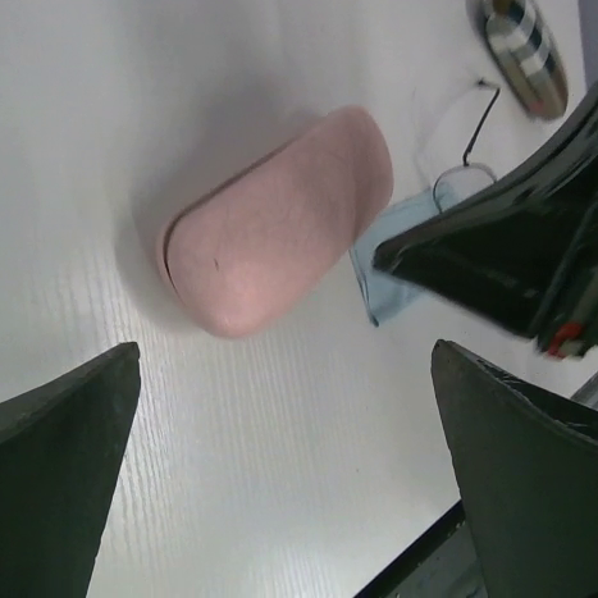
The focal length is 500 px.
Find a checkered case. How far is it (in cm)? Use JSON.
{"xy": [525, 45], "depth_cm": 42.9}
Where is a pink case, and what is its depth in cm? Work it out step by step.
Location: (273, 226)
Edges: (249, 169), (321, 277)
Span in the image = √((321 − 249)² + (277 − 169)²) = 130 px
Actual span ≈ 6.1 cm
Depth = focal length × actual span / span in the image = 500 × 6.1 / 130 = 23.5 cm
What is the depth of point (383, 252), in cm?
24.9
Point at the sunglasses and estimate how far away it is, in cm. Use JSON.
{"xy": [483, 117], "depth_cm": 44.0}
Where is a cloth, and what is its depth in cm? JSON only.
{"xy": [384, 292], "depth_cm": 33.4}
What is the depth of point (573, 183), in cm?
18.7
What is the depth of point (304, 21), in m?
0.292
